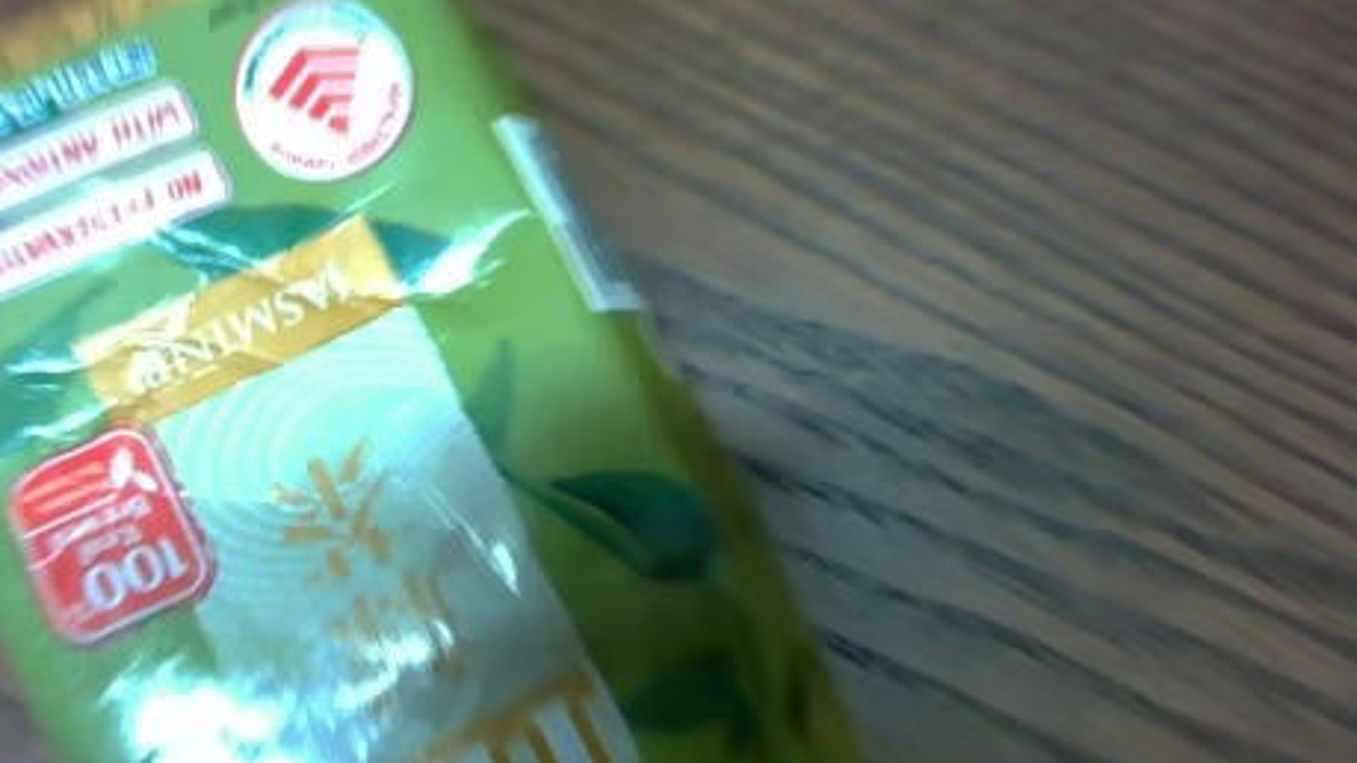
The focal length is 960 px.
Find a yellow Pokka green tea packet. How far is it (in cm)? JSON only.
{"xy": [365, 554], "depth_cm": 7.5}
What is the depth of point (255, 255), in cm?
7.7
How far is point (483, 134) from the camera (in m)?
0.080
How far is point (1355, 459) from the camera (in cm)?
11.2
